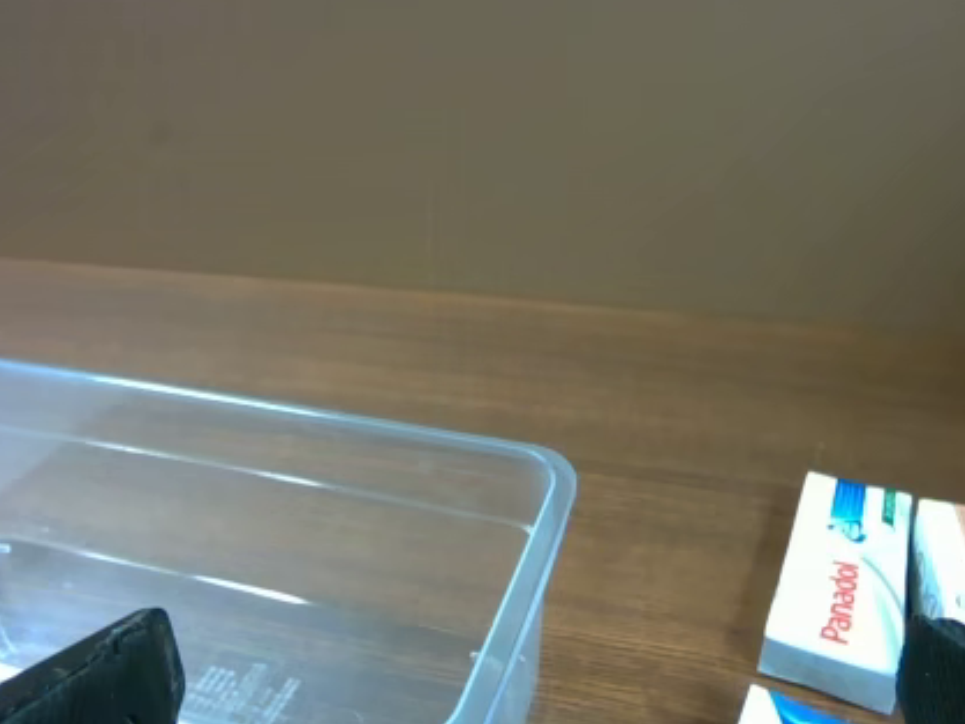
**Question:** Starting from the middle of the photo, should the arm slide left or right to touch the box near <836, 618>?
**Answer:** right

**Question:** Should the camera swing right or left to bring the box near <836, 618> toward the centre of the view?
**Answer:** right

